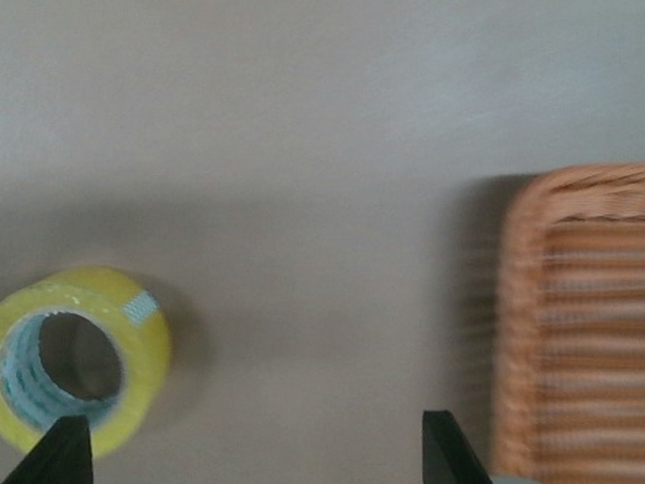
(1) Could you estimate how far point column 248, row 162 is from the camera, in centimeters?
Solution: 34.6 centimeters, roughly.
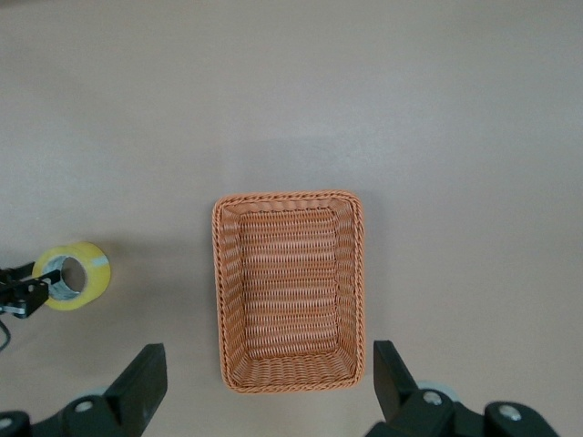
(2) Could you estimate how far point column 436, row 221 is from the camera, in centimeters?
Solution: 63.4 centimeters, roughly.
